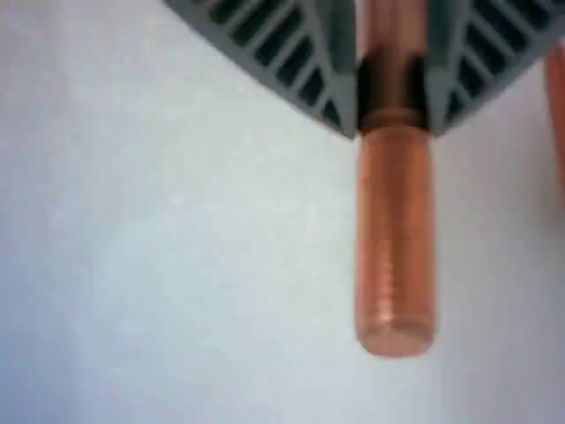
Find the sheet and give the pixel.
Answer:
[177,265]

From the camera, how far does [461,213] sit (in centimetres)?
13.8

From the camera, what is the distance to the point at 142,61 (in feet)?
0.376

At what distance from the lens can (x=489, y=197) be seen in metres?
0.135

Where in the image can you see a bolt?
(395,238)

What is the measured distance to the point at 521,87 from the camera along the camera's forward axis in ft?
0.384

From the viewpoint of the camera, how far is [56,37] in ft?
0.366

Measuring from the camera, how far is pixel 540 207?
136 mm

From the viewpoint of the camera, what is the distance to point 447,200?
0.445ft
